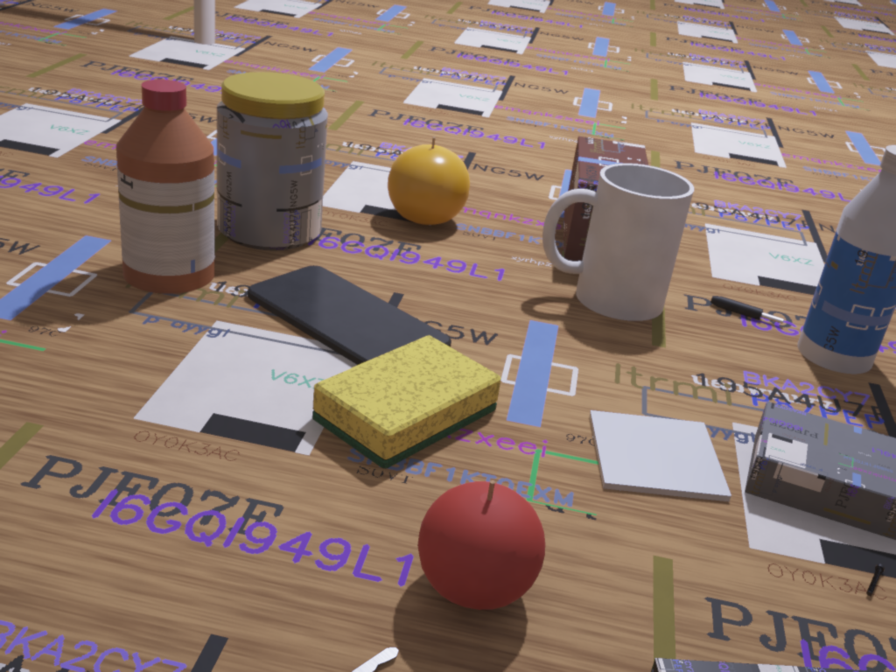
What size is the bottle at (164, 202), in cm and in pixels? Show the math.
Physical span ≈ 15.2 cm
Opposite edges: (164, 80), (164, 293)
Apparent span = 293 − 80 = 213 px
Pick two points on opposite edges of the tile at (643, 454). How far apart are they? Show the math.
Physical span ≈ 7.7 cm
Opposite edges: (595, 449), (718, 462)
Apparent span = √((718 − 595)² + (462 − 449)²) = 124 px
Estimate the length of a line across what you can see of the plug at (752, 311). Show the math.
Physical span ≈ 5.9 cm
Opposite edges: (711, 298), (783, 321)
Apparent span = √((783 − 711)² + (321 − 298)²) = 76 px
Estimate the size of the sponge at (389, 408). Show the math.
Physical span ≈ 10.8 cm
Opposite edges: (332, 433), (486, 367)
Apparent span = √((486 − 332)² + (433 − 367)²) = 168 px
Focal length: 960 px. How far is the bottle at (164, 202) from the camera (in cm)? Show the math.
Distance from the camera = focal length × physical span / apparent span = 960 × 15.2 / 213 = 68.5 cm
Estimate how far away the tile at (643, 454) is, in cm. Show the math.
Distance from the camera = focal length × physical span / apparent span = 960 × 7.7 / 124 = 59.6 cm
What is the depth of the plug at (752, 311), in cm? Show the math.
Distance from the camera = focal length × physical span / apparent span = 960 × 5.9 / 76 = 74.5 cm
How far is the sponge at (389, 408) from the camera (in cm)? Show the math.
Distance from the camera = focal length × physical span / apparent span = 960 × 10.8 / 168 = 61.7 cm
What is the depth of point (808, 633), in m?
0.483
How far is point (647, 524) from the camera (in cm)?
54.2
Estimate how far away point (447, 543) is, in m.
0.444
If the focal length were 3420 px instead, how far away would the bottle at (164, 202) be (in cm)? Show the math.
Distance from the camera = focal length × physical span / apparent span = 3420 × 15.2 / 213 = 244.1 cm
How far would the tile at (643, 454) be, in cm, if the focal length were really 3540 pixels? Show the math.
Distance from the camera = focal length × physical span / apparent span = 3540 × 7.7 / 124 = 219.8 cm
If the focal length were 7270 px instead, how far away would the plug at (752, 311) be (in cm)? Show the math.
Distance from the camera = focal length × physical span / apparent span = 7270 × 5.9 / 76 = 564.4 cm
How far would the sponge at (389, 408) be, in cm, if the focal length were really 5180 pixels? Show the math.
Distance from the camera = focal length × physical span / apparent span = 5180 × 10.8 / 168 = 333.0 cm
